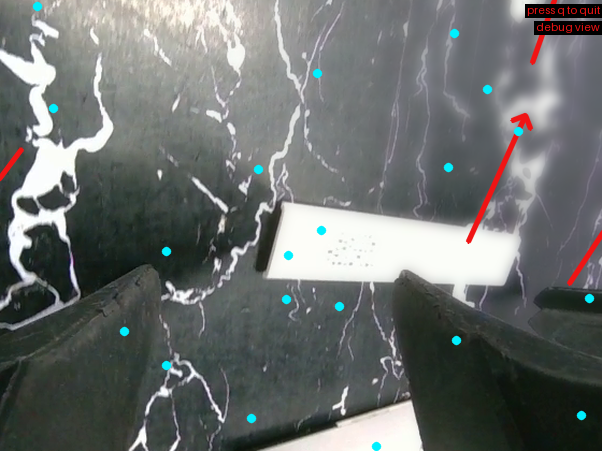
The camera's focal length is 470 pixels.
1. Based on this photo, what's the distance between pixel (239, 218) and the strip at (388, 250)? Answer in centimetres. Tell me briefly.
Straight-line distance, pixel (239, 218) to the strip at (388, 250): 7.3 centimeters.
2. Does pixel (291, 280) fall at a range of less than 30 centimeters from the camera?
yes
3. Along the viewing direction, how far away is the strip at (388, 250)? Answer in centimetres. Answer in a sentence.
By my estimate, the strip at (388, 250) is 20.2 centimeters from the camera.
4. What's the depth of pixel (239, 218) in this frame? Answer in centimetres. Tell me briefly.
By my estimate, pixel (239, 218) is 16.0 centimeters from the camera.
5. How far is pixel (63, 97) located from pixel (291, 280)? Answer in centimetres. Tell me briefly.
The 3D distance between pixel (63, 97) and pixel (291, 280) comes to 10.2 centimeters.
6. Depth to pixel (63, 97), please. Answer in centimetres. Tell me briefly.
The distance from the camera to pixel (63, 97) is 12.0 centimeters.
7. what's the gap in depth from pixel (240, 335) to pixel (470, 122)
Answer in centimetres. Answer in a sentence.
Behind pixel (240, 335), at a greater camera distance, sits pixel (470, 122), by 2.9 centimeters.
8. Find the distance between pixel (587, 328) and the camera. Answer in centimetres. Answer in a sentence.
Relative to the camera, pixel (587, 328) sits at a depth of 23.3 centimeters.
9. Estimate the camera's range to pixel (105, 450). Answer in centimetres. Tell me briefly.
The depth of pixel (105, 450) is 10.1 centimeters.
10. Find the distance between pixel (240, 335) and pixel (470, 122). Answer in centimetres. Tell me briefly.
The straight-line distance between pixel (240, 335) and pixel (470, 122) is 13.3 centimeters.
